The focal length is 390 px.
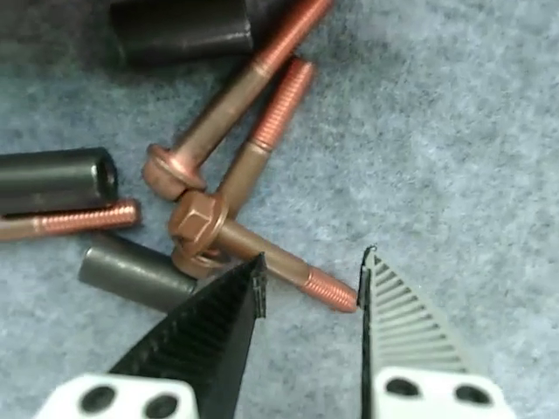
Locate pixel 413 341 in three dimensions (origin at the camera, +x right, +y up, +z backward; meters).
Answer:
(0.030, -0.030, -0.090)

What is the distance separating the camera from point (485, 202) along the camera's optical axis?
0.459 ft

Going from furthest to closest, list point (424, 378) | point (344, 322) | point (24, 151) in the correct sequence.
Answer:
point (344, 322) → point (24, 151) → point (424, 378)

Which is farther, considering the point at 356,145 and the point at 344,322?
the point at 344,322

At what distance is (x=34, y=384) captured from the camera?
153 millimetres

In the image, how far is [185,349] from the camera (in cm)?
9.0

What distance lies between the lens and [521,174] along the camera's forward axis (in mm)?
137

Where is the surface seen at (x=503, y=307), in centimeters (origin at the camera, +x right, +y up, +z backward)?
(8.8, -3.8, -15.5)

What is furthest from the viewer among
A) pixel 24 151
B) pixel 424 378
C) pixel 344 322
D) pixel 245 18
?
pixel 344 322

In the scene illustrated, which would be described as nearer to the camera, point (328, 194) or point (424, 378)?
point (424, 378)

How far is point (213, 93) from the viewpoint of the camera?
0.401ft

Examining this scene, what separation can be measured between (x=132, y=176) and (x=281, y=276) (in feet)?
0.193

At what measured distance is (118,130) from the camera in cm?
12.3

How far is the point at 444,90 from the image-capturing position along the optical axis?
0.414 ft

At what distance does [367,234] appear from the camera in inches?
5.54

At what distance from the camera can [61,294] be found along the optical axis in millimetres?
140

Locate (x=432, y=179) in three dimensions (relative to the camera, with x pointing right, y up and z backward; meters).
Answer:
(0.053, 0.011, -0.136)

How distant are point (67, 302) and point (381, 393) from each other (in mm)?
116

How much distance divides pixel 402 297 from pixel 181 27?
3.57 inches

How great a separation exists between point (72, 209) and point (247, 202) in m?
0.054

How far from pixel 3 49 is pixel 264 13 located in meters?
0.076

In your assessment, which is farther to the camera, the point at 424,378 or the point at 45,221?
the point at 45,221

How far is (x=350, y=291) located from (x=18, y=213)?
0.112 meters
